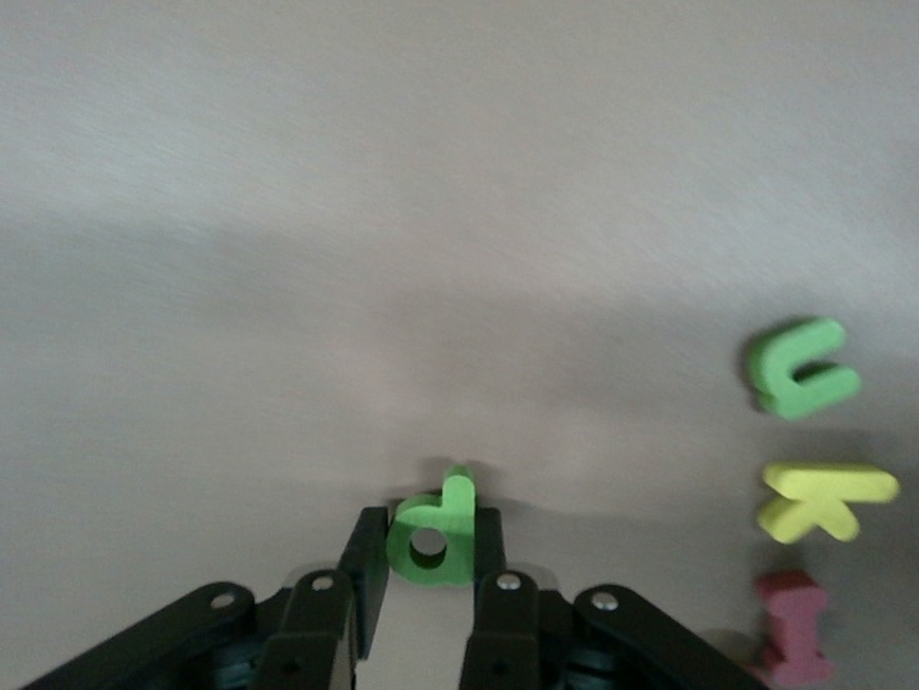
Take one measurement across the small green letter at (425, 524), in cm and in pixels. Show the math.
Real size ~ 2.3 cm
Edges: (391, 524), (474, 526)
Size in the image = sqrt((474 - 391)**2 + (526 - 524)**2) = 83 px
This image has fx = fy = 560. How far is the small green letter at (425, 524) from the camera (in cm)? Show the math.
Distance = focal length * real size / size in the image = 560 * 2.3 / 83 = 15.5 cm
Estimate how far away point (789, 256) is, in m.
0.154
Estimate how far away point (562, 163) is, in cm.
15.0
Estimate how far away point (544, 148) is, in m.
0.149
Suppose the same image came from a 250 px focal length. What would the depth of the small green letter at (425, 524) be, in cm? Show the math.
Distance = focal length * real size / size in the image = 250 * 2.3 / 83 = 6.9 cm
